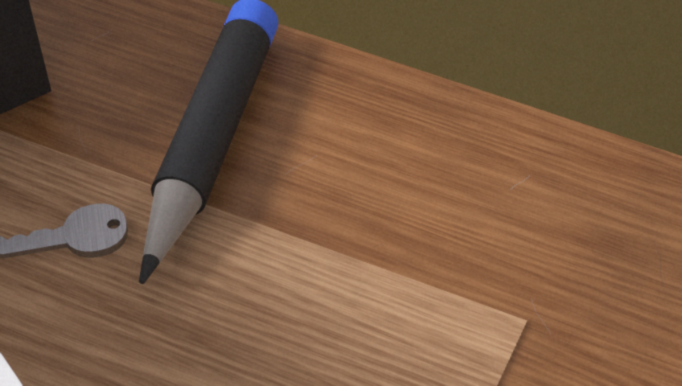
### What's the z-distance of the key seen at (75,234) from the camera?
36.9 cm

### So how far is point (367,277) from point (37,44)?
13.5 cm

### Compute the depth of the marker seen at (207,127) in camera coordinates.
38.0 cm

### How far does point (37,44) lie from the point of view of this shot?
40.0 cm

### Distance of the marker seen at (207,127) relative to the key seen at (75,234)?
5.2 cm

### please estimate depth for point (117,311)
35.3 cm

